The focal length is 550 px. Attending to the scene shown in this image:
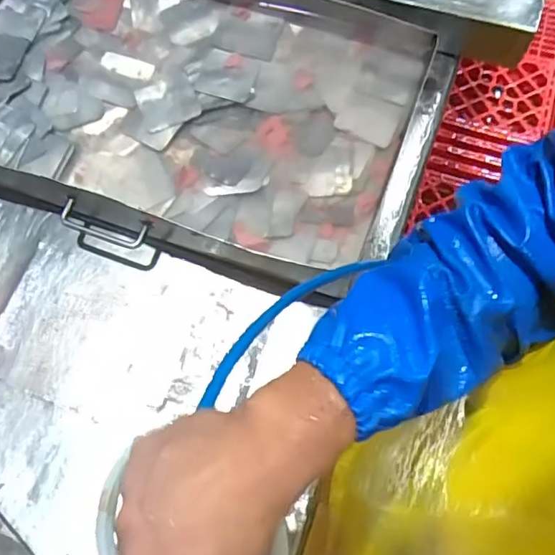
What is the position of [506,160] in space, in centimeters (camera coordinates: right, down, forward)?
(14.3, -7.3, 34.4)

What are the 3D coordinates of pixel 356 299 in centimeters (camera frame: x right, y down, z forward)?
(4.8, 1.4, 34.0)

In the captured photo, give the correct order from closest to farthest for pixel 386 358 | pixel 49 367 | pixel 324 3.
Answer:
pixel 386 358, pixel 49 367, pixel 324 3

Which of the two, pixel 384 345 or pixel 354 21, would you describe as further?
pixel 354 21

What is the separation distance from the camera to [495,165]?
1488 millimetres

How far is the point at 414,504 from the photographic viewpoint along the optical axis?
39.9 cm

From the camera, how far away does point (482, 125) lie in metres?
1.521

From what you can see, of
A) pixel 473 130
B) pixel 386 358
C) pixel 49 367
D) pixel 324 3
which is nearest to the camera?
pixel 386 358

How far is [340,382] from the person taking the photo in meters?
0.307

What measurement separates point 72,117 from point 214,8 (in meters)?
0.277

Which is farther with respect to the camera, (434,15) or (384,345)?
(434,15)

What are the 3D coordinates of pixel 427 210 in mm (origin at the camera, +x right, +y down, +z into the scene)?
(382, -171, 1400)

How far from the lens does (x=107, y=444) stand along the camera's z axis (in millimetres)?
674

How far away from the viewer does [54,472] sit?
658 millimetres

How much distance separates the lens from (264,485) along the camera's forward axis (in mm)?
296

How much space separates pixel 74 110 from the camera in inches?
30.80

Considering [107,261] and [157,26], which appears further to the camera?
[157,26]

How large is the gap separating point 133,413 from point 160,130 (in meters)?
0.391

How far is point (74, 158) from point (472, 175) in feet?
3.539

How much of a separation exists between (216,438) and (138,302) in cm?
46.6

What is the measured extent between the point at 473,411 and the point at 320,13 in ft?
2.177

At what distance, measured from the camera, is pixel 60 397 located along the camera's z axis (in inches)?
27.09

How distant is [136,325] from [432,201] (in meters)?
0.969
